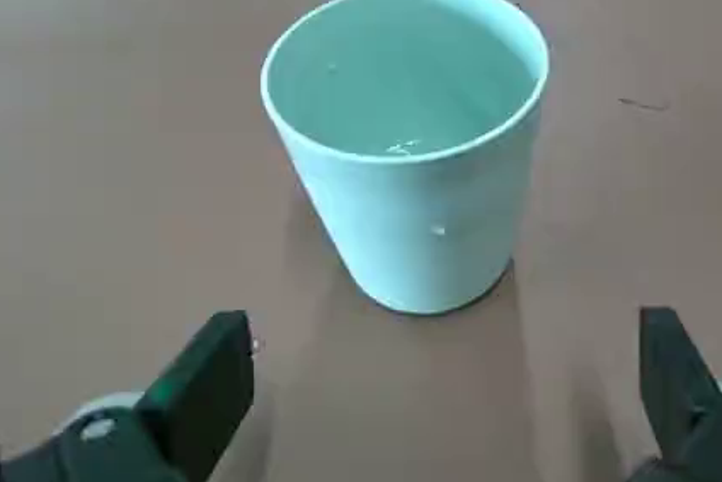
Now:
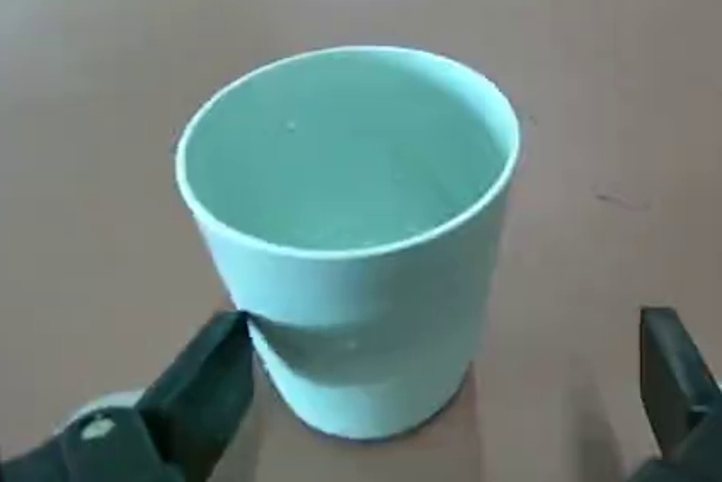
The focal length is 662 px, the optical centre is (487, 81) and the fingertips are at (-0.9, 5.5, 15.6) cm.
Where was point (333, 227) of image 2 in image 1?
[382, 139]
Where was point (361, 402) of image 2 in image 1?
[424, 278]
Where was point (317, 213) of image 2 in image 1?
[369, 130]
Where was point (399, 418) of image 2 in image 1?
[451, 297]
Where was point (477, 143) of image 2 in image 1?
[507, 67]
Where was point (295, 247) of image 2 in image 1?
[357, 154]
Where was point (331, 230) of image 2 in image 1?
[381, 142]
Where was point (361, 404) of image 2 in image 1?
[423, 280]
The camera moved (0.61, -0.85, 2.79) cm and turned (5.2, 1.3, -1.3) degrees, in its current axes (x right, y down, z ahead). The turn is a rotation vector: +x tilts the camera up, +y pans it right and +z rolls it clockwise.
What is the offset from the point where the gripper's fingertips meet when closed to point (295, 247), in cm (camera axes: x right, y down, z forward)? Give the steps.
Same point in image 1: (357, 154)
Lens distortion: small
Corrected for the turn = (357, 154) rotated by (-5.2, -1.3, 1.3) degrees = (337, 213)
Shift in x = 337 - 295 = 42 px
Pixels from centre = 337 - 487 = -150 px
Depth = (focal length × move right - pixels from centre × move ahead) / shift = (662 × 0.61 - (-150) × 2.79) / 42 = (403.82 - (-418.5)) / 42 = 822.32 / 42 = 19.6 cm
Right of the camera = (x - centre x) × depth / focal length = (295 - 487) × 19.6 / 662 = -5.7 cm
Down from the camera = (y - centre y) × depth / focal length = (247 - 81) × 19.6 / 662 = 4.9 cm
Offset = (right, down, depth) - fingertips = (-5.7, 4.9, 19.6) - (-0.9, 5.5, 15.6) = (-4.8, -0.6, 4.0) cm
Between the fingers? no
